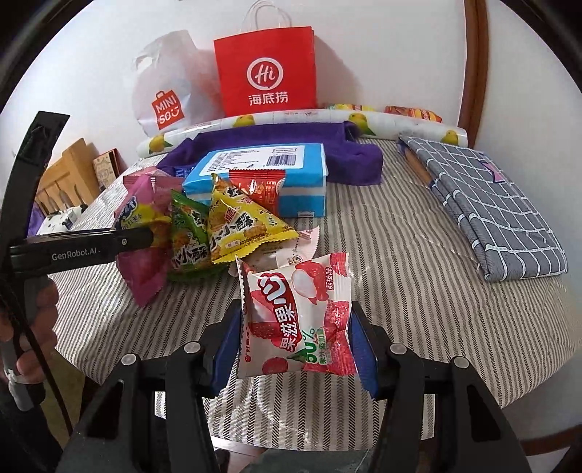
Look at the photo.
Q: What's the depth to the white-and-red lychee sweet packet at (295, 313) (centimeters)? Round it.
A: approximately 11cm
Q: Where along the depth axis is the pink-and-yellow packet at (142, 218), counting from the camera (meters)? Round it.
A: approximately 0.17m
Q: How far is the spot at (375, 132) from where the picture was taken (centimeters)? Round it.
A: approximately 43cm
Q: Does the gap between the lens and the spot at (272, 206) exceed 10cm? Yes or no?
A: yes
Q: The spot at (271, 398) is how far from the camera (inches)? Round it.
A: approximately 5in
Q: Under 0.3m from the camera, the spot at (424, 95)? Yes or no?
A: no
